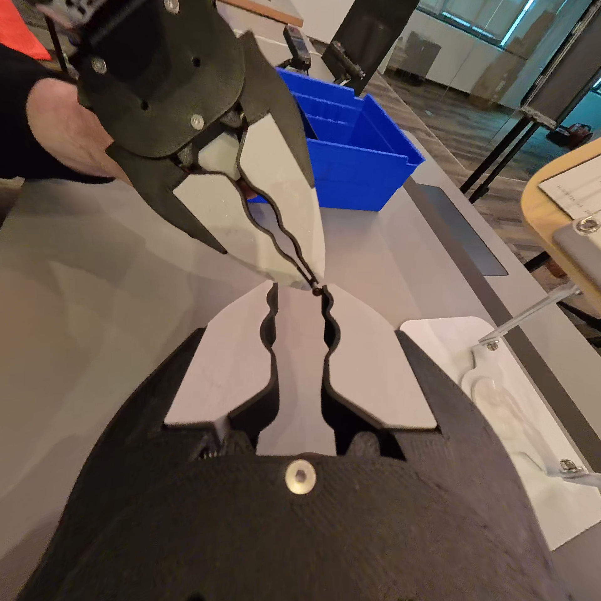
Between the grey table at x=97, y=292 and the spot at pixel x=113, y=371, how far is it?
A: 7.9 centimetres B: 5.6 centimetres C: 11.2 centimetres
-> A: 7.9 centimetres
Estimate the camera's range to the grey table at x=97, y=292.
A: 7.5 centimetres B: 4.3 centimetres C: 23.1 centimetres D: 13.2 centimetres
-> C: 23.1 centimetres
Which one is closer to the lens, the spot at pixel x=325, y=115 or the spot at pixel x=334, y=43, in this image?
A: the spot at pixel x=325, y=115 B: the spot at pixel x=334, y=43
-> A: the spot at pixel x=325, y=115
